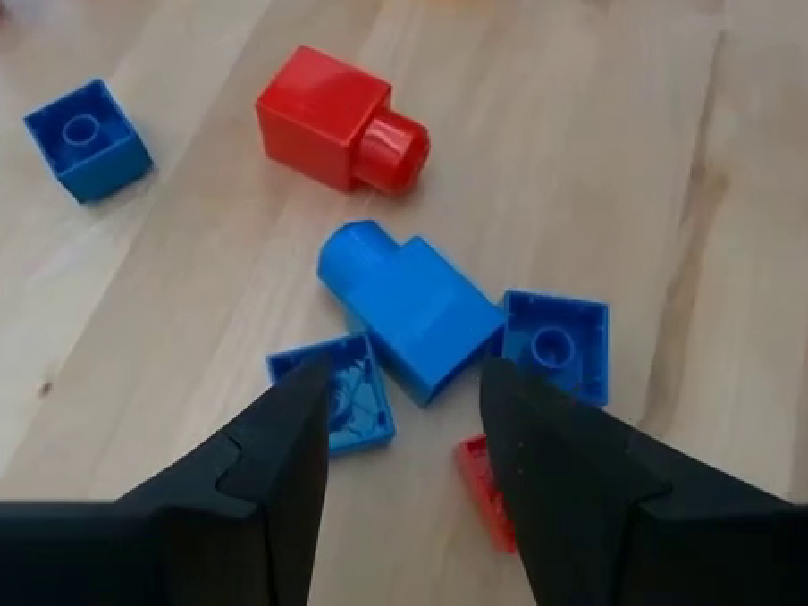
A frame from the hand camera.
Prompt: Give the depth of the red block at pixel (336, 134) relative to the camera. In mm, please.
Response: 193 millimeters

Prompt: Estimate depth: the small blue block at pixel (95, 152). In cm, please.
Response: 20.9 centimeters

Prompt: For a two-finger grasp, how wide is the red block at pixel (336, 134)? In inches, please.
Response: 1.6 inches

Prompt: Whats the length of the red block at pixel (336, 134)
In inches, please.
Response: 2.4 inches

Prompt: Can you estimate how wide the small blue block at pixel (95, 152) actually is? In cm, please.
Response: 3.2 centimeters

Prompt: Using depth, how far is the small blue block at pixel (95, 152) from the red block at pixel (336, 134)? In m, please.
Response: 0.089 meters

